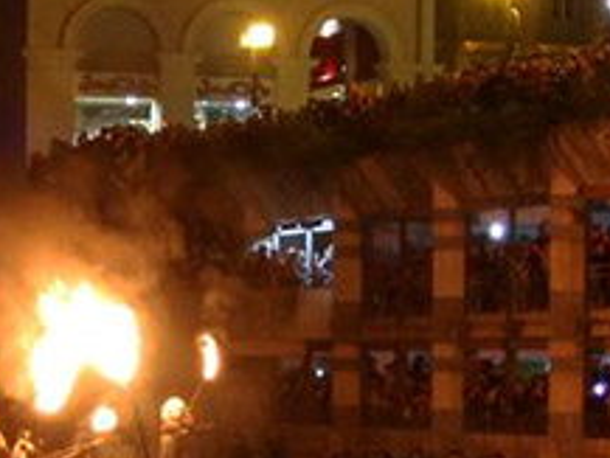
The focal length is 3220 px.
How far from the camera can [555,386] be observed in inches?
2208

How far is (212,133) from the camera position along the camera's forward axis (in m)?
68.1

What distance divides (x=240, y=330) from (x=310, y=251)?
3.10 metres

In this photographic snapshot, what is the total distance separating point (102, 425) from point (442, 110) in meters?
18.0

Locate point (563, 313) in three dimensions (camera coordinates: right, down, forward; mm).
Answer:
(4501, 1467, 55994)

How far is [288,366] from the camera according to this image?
68.7 m

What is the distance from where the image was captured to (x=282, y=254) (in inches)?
2779

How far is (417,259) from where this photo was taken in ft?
209

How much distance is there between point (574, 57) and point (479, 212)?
7.46m

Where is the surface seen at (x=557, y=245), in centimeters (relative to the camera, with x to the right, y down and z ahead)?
(443, 30, 5633)

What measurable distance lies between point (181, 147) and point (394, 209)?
7.94m

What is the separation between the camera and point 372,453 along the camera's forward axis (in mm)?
62342

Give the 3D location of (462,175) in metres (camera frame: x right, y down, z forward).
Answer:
(2.90, -0.98, 59.24)

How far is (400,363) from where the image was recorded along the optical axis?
63182 millimetres

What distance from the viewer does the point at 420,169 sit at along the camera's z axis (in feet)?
199

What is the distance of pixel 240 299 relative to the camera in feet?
228

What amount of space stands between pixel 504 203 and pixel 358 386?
733 centimetres
